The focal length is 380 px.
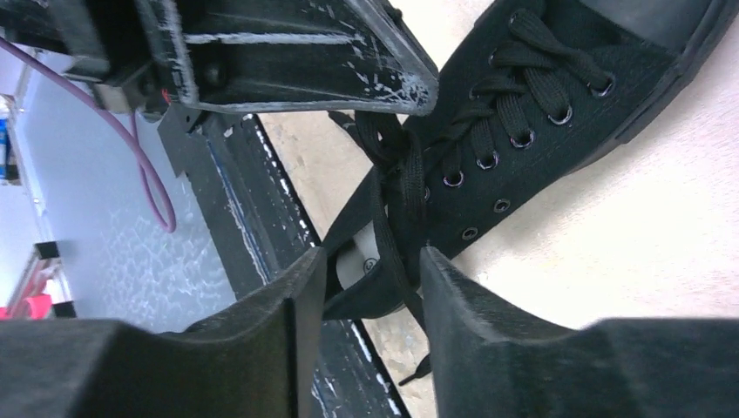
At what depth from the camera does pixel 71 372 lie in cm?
3.2

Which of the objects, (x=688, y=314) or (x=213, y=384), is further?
(x=688, y=314)

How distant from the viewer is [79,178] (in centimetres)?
54.0

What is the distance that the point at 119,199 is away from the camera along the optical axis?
46.7 cm

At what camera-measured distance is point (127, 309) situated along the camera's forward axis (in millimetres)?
473

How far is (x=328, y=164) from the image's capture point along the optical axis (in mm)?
279

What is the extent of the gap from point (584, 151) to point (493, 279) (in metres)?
0.09

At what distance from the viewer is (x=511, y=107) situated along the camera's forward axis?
0.15 meters

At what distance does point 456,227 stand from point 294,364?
10.5 cm

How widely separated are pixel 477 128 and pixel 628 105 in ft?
0.18

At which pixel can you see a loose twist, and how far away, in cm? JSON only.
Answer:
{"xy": [388, 135], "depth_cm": 16.2}

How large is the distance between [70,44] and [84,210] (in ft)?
1.82

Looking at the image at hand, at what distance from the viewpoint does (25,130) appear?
26.01 inches

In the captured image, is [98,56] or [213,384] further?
[98,56]

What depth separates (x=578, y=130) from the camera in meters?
0.15

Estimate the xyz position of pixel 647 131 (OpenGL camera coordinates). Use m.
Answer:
(0.122, 0.038, -0.169)

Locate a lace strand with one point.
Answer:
[387, 237]

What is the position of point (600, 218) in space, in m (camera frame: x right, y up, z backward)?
(0.108, -0.001, -0.182)

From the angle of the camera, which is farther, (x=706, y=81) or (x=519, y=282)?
(x=519, y=282)
